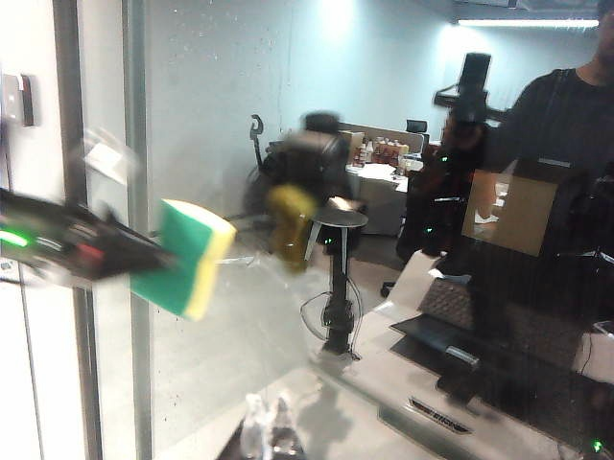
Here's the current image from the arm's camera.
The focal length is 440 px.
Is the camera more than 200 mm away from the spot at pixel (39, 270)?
Yes.

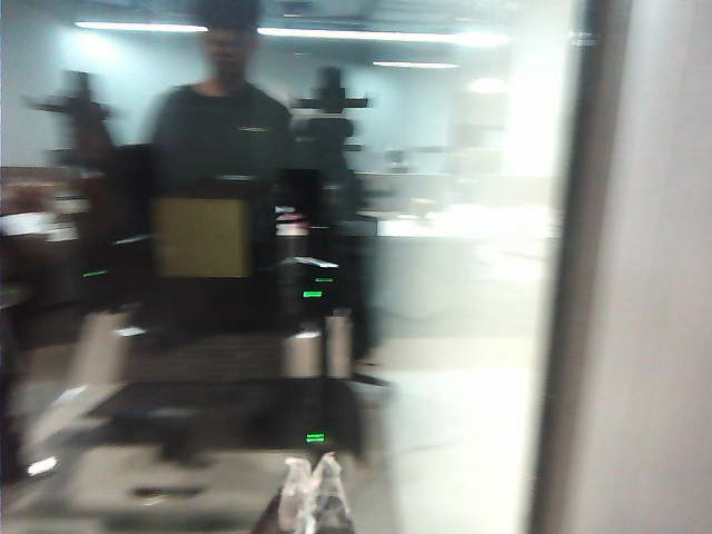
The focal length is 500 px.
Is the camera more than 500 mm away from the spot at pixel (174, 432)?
Yes.

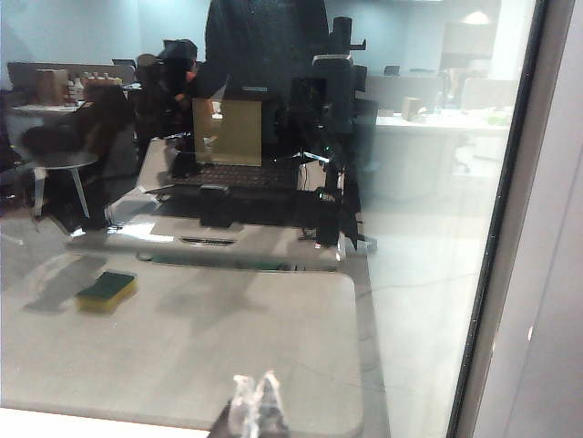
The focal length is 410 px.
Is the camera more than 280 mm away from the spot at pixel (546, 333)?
Yes.

